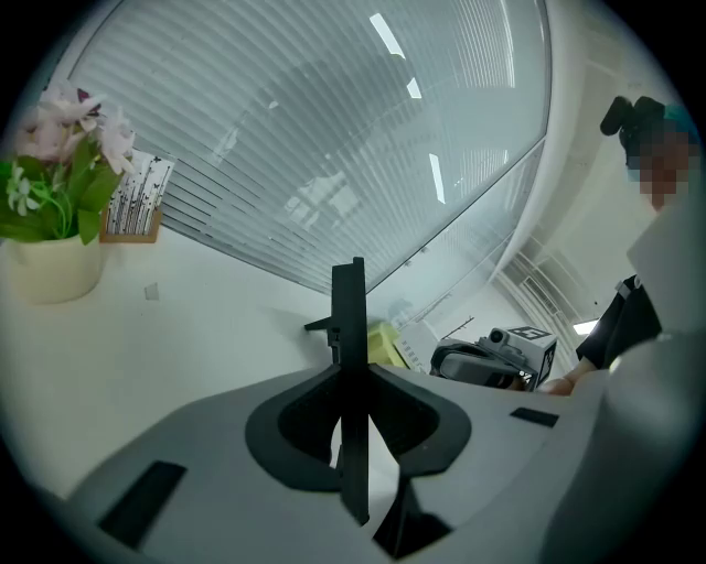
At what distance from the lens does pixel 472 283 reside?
6.683 feet

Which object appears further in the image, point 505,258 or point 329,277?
point 505,258

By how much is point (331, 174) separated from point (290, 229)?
16.4 centimetres

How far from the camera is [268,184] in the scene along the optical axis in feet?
0.94

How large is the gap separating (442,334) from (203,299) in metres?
3.75

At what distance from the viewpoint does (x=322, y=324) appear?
0.36m

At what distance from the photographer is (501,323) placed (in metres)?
2.71

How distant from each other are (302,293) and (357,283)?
421 mm

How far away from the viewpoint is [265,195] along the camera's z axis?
29.9 cm

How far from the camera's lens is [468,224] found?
29.51 inches

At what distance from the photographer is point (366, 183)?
1.264 ft

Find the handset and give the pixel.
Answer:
(351,351)

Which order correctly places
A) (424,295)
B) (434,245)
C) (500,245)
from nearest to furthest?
(434,245), (424,295), (500,245)

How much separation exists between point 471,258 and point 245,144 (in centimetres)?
150.6

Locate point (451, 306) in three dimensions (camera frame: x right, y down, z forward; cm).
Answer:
(162.1, 39.1, 249.6)

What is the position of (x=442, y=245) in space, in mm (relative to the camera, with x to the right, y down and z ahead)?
(458, -195, 780)

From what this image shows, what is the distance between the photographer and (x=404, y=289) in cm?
95.4

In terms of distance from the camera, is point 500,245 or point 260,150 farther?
point 500,245
